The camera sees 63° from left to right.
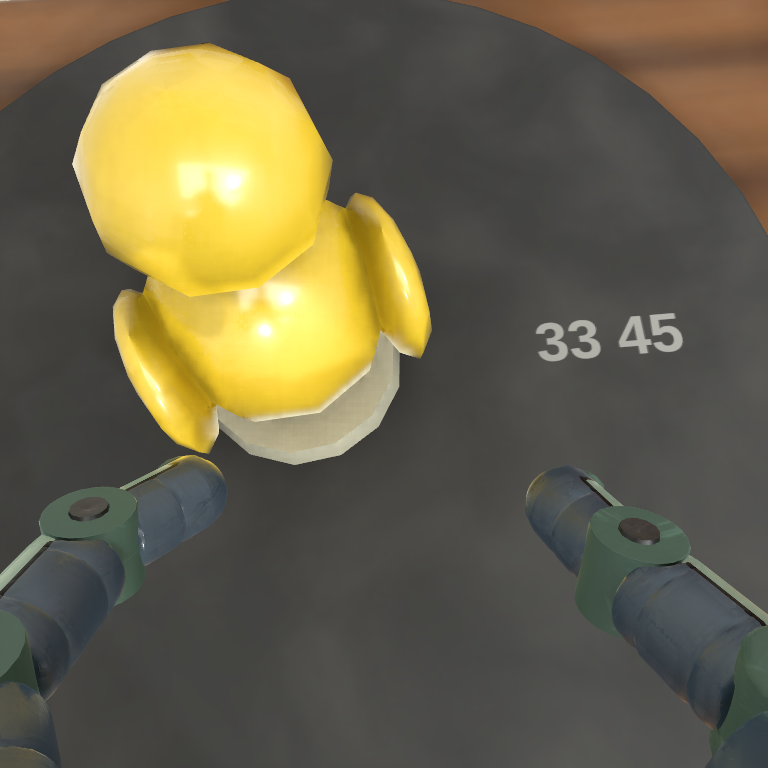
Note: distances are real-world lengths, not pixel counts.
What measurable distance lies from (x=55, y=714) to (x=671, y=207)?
0.700 feet

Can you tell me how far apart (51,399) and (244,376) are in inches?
3.43

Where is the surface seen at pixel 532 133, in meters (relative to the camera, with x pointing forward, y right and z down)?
(0.197, 0.047, -0.078)

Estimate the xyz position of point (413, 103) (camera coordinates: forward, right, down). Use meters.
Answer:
(0.202, 0.009, -0.090)

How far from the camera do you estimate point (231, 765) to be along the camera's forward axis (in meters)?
0.146

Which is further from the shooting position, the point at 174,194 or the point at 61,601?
the point at 174,194

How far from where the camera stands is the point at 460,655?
5.94 inches

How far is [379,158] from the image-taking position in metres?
0.196

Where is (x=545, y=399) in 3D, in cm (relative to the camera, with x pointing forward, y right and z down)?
(17.0, 4.4, 0.4)

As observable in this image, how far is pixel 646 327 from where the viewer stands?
175 mm

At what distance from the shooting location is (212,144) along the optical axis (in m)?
0.085

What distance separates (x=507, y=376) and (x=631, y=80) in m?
0.125

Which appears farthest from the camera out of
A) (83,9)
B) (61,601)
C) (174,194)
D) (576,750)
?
(83,9)

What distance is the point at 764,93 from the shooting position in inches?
8.44

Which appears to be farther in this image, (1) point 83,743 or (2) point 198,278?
(1) point 83,743

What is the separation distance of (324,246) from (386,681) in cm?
10.3

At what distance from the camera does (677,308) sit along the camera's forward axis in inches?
6.94

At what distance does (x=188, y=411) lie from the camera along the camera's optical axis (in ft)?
0.393

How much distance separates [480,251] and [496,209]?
0.60 inches

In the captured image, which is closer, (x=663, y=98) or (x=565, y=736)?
(x=565, y=736)

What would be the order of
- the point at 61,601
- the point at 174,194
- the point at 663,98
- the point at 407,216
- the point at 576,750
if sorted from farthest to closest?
the point at 663,98, the point at 407,216, the point at 576,750, the point at 174,194, the point at 61,601

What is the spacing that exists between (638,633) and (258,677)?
0.111 metres

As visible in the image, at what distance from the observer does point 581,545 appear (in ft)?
0.255
